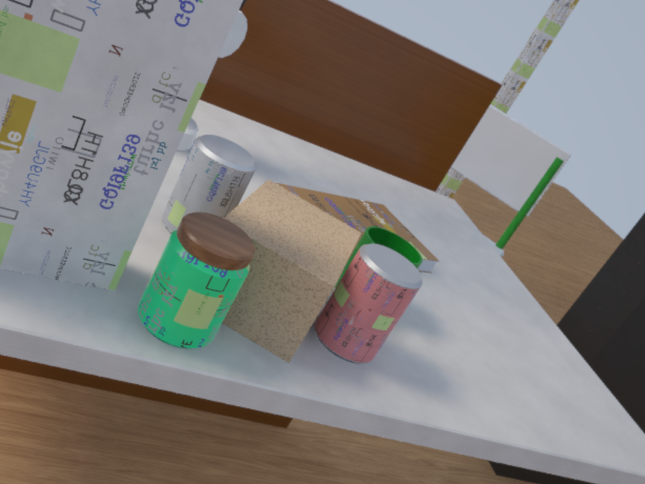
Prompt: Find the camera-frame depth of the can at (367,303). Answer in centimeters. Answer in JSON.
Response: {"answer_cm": 72.1}

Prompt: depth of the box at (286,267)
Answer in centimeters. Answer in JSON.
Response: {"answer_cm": 66.5}

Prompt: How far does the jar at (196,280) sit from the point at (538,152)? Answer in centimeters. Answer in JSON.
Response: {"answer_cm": 200.3}

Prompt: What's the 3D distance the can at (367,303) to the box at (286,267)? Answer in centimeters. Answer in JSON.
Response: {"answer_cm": 10.4}

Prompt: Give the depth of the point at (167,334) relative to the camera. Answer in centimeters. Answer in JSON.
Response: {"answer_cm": 62.0}

